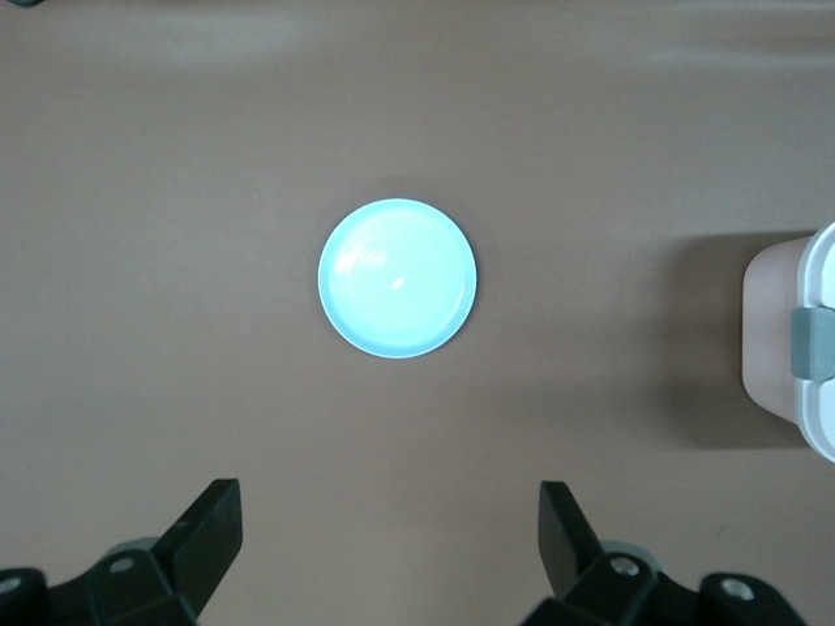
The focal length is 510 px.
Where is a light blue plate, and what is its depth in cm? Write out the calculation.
Location: (398, 264)
Opposite edges: (397, 198), (397, 357)
Span in pixels = 357 - 198 = 159 px
Real span ≈ 18.7 cm
Depth = focal length × real span / span in pixels = 510 × 18.7 / 159 = 60.0 cm
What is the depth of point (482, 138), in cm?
59.5
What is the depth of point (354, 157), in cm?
60.2
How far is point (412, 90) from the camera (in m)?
0.595
